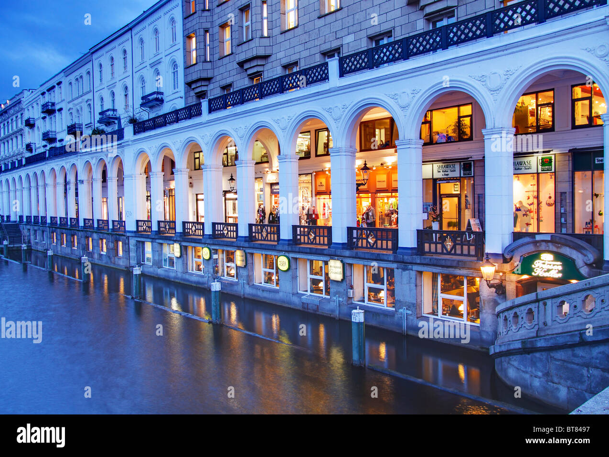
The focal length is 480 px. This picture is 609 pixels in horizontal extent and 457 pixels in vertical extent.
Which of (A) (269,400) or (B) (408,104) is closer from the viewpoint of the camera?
(A) (269,400)

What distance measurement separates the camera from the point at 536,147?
16379mm

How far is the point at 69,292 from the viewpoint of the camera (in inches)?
927

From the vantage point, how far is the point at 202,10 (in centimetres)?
2967

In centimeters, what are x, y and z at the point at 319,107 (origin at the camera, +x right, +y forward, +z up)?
(58, 1838, 459)

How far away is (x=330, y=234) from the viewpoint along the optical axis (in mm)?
18393

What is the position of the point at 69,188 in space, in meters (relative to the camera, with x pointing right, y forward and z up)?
(-20.40, 41.82, 3.46)

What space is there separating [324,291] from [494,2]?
39.1 feet

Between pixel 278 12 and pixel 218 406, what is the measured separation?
2095 cm

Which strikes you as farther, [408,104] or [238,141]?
[238,141]

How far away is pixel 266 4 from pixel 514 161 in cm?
1559

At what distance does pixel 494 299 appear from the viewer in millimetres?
13216

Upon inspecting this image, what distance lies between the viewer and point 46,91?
54459 mm

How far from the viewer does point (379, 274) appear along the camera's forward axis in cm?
1698

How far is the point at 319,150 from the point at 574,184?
12286mm

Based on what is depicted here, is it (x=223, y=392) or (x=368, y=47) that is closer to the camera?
(x=223, y=392)

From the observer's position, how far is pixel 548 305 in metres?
9.78

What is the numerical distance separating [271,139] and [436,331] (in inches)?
566

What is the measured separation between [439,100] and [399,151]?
459 cm

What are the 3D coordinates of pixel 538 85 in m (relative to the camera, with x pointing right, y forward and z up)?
(7.81, 16.11, 4.77)

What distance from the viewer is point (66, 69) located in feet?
161
